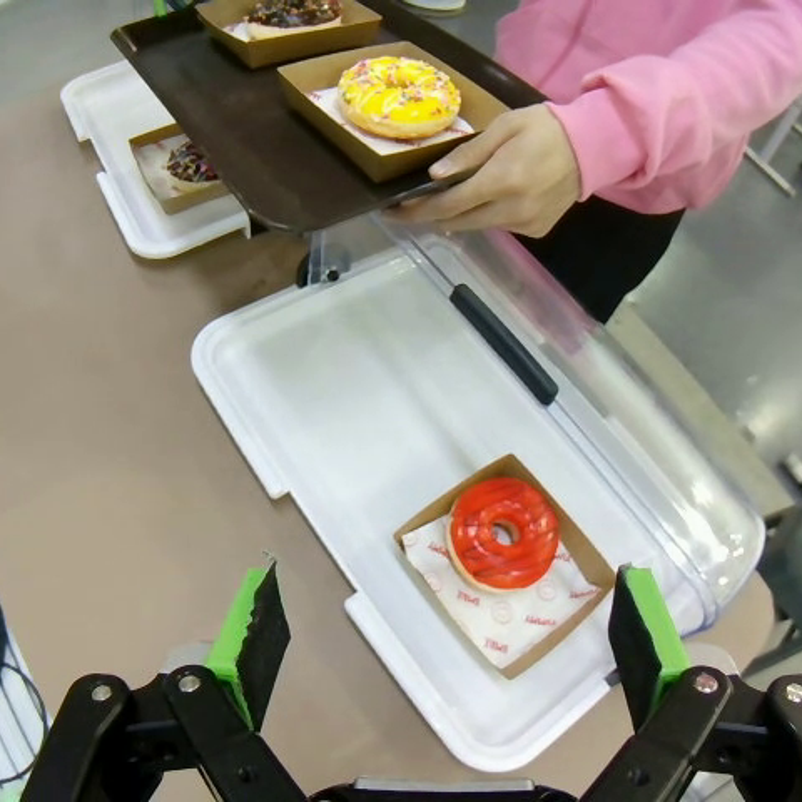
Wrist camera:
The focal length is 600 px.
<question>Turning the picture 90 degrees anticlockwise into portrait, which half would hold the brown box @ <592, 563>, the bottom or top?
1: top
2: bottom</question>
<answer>1: top</answer>
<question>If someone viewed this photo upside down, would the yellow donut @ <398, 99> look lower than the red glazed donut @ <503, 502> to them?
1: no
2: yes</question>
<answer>2: yes</answer>
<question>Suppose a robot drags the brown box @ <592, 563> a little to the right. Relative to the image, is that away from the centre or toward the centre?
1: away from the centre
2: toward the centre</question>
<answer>1: away from the centre</answer>
